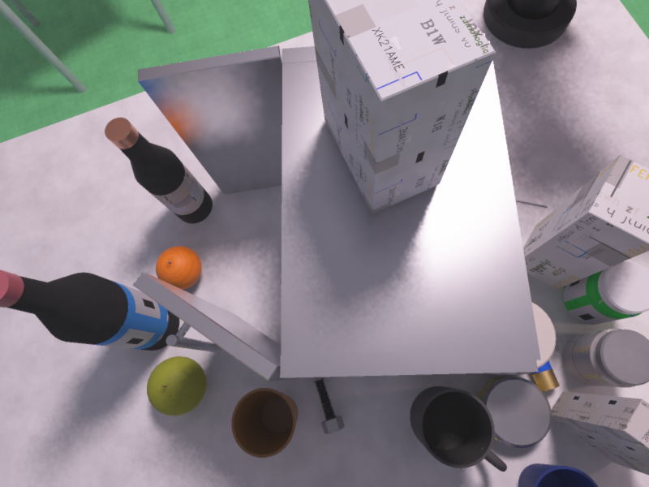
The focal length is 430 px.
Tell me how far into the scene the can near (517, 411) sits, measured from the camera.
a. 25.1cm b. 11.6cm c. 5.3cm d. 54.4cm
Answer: d
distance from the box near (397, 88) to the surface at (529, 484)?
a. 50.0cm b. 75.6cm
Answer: a
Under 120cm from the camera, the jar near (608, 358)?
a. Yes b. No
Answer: a
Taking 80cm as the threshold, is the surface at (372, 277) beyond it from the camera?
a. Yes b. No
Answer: b
